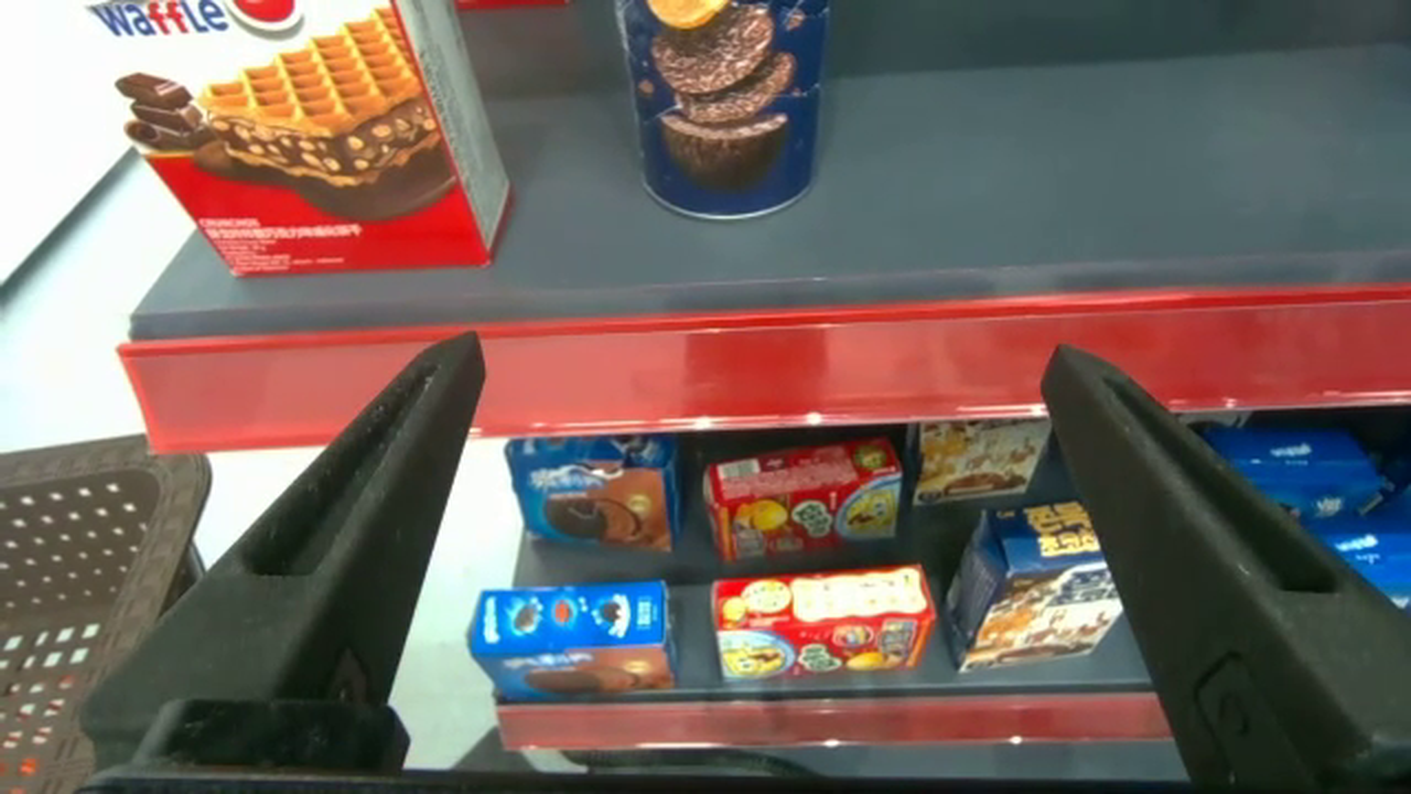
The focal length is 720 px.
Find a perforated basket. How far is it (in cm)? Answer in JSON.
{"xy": [100, 503], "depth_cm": 29.1}
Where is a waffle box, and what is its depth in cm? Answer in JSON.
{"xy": [296, 109], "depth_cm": 21.3}
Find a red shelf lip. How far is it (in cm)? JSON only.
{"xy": [962, 717], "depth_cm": 53.0}
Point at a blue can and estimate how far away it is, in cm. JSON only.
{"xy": [722, 65], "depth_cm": 22.2}
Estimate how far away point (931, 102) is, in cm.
30.2
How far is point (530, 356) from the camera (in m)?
0.244
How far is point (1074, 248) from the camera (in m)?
0.239
